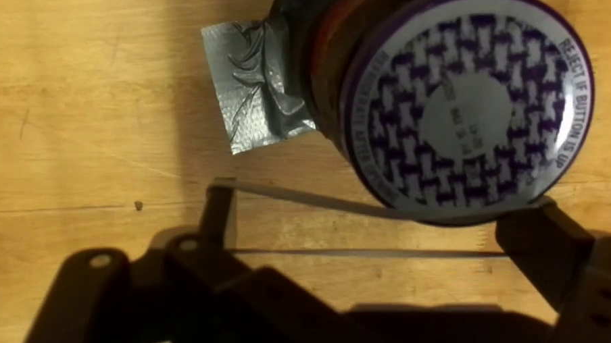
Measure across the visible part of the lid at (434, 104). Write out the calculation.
True size ~ 6.5 cm
Edges: (341, 113), (592, 91)
Size in the image = sqrt((592 - 341)**2 + (113 - 91)**2) = 252 px
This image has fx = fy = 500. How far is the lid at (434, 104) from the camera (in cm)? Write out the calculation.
Depth = focal length * true size / size in the image = 500 * 6.5 / 252 = 12.9 cm
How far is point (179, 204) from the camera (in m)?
0.288
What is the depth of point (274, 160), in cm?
28.1
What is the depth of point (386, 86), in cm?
13.0
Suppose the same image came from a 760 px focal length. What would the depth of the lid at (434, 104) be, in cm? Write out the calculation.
Depth = focal length * true size / size in the image = 760 * 6.5 / 252 = 19.6 cm
